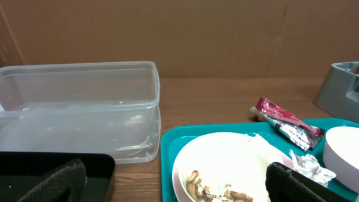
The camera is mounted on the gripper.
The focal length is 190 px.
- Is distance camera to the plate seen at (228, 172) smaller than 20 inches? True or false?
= True
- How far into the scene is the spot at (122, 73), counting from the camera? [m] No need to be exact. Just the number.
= 0.42
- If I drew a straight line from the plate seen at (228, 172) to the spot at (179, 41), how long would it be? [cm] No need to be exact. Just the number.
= 41
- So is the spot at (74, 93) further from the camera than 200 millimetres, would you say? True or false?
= True
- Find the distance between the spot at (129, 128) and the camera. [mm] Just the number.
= 290
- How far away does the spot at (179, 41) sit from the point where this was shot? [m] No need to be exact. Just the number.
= 0.57
